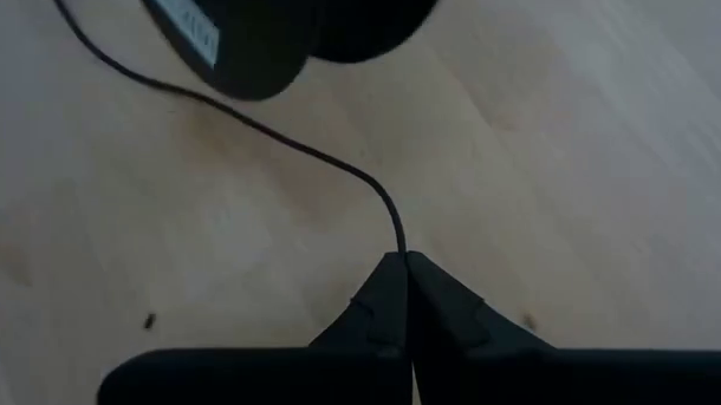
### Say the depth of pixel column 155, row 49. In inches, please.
5.6 in or so.

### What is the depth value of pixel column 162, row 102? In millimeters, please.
Close to 138 mm.

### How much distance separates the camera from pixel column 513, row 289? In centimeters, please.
About 12.3 cm from the camera.

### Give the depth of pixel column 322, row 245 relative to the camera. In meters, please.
I'd say 0.126 m.

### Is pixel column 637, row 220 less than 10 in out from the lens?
Yes.

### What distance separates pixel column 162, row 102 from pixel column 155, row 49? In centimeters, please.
Roughly 2.3 cm.

